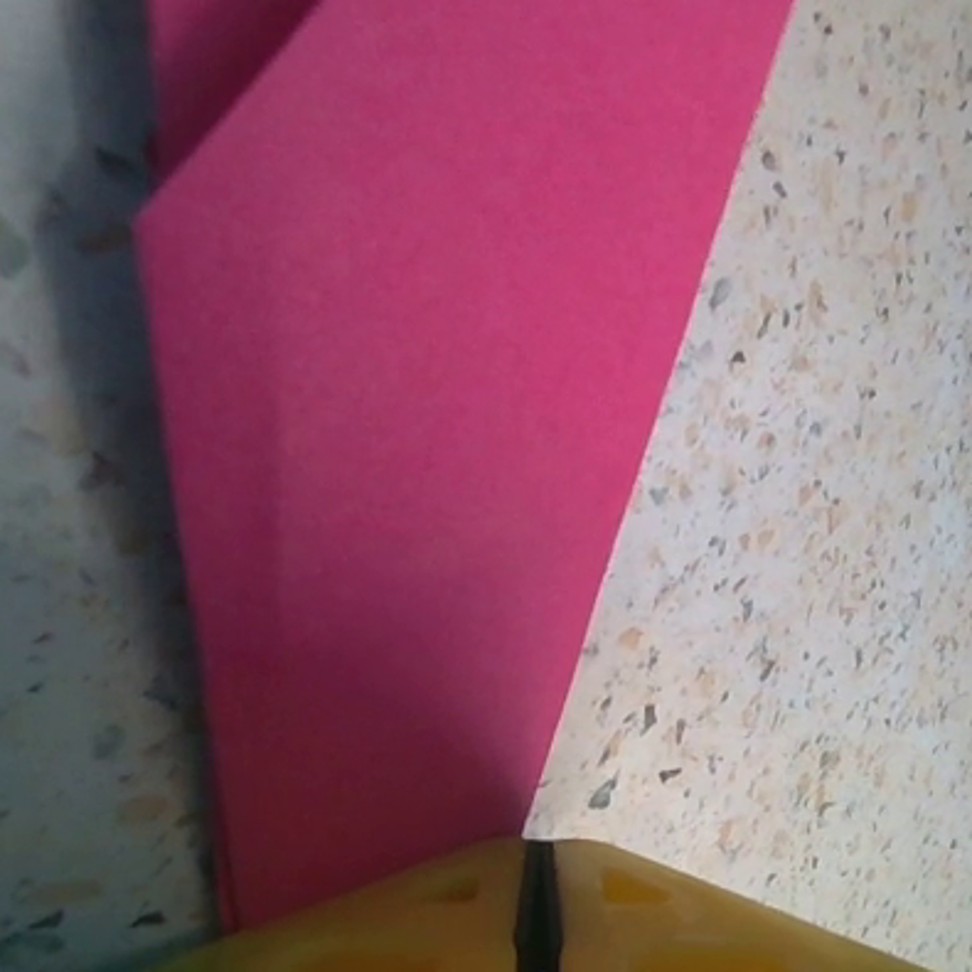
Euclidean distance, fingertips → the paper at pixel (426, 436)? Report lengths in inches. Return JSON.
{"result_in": 1.8}
